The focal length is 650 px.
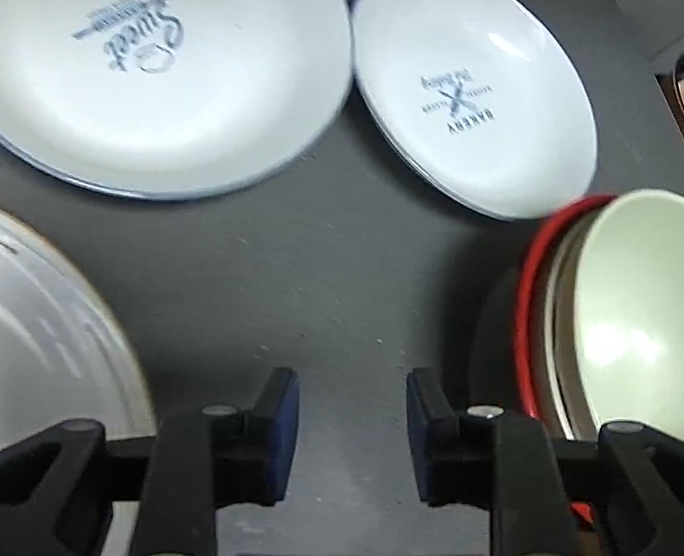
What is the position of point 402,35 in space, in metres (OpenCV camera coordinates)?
(0.035, -0.139, 0.353)

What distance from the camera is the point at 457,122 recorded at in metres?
0.360

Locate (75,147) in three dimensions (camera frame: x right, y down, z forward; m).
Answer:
(-0.113, -0.054, 0.254)

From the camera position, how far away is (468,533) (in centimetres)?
29.4

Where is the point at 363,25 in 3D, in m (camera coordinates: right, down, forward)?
(0.011, -0.132, 0.322)

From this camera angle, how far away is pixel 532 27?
0.384 metres

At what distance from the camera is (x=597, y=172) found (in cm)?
41.5

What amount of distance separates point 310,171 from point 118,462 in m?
0.235

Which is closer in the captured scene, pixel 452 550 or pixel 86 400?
pixel 86 400

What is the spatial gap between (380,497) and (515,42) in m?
0.288

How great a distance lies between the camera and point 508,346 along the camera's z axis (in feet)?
0.807

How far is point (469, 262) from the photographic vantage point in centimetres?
34.1

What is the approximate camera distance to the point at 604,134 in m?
0.433

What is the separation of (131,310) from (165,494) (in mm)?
192

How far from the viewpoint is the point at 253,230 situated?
0.293m

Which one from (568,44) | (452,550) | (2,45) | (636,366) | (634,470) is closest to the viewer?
(634,470)

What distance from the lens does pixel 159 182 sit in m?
0.252

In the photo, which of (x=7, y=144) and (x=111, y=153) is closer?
(x=7, y=144)

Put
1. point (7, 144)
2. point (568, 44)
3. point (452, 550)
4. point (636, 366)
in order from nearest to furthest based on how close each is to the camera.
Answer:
point (7, 144) < point (452, 550) < point (636, 366) < point (568, 44)

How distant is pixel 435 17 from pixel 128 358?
0.274m

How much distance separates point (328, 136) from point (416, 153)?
0.048 metres

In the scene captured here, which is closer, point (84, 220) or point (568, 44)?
point (84, 220)

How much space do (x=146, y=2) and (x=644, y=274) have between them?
0.940 ft
